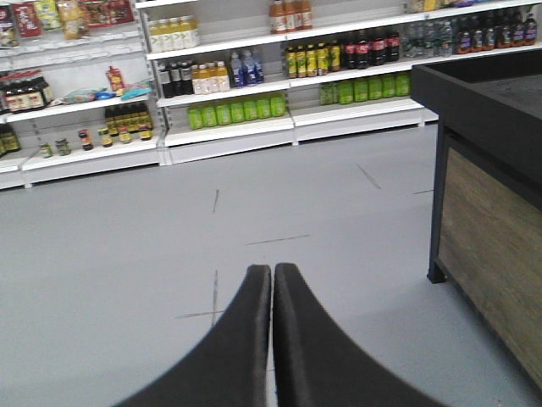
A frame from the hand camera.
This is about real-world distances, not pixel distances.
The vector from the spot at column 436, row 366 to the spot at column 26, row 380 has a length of 4.0 feet.
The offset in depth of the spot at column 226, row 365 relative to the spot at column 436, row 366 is -3.6 feet.
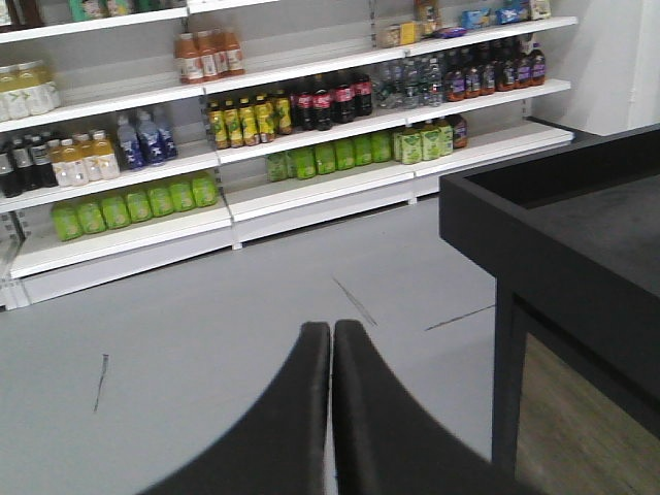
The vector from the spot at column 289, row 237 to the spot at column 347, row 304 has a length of 2.0 feet.
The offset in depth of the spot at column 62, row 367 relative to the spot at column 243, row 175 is -2.6 feet.
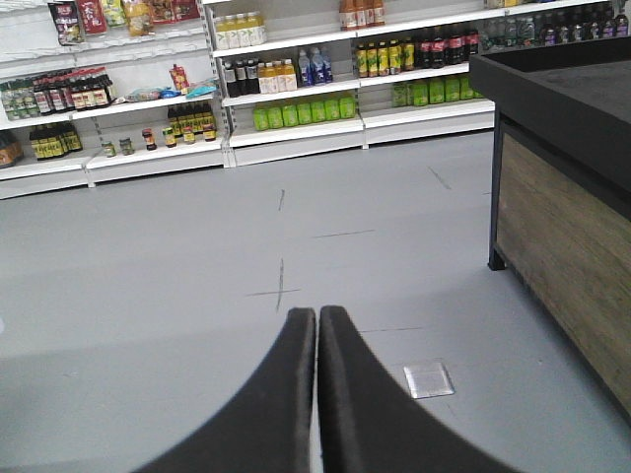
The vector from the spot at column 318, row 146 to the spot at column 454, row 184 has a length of 3.4 feet.
